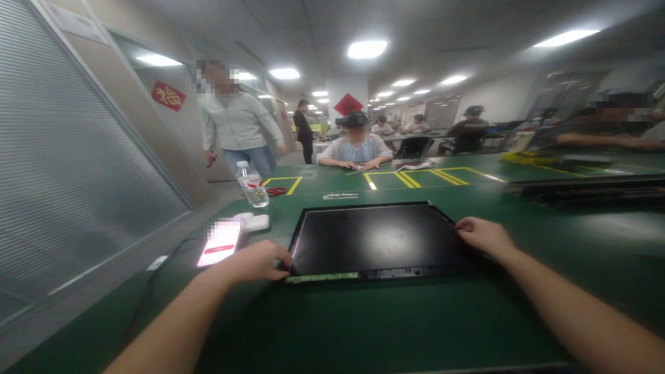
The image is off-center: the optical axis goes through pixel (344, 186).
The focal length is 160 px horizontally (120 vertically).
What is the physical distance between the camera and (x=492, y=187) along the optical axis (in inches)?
28.42

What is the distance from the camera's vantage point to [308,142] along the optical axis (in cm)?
305.9

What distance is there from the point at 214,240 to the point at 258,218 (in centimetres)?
12.2

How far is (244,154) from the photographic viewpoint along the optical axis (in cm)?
157.3

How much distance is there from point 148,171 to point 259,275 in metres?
2.078

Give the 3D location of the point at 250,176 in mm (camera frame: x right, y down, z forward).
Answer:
(-323, -46, 561)

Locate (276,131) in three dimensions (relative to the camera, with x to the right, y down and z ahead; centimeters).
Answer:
(-59.8, -64.0, 143.2)

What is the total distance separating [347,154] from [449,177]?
72.1 centimetres

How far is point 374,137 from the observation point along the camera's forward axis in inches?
49.43

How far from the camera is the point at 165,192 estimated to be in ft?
5.206

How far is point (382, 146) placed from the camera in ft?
4.239

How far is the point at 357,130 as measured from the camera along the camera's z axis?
1114mm

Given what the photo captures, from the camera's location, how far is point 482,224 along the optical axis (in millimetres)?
353

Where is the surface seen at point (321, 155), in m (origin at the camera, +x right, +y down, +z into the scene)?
(-0.177, -0.327, 1.281)

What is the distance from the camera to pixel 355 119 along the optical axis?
1.102 m
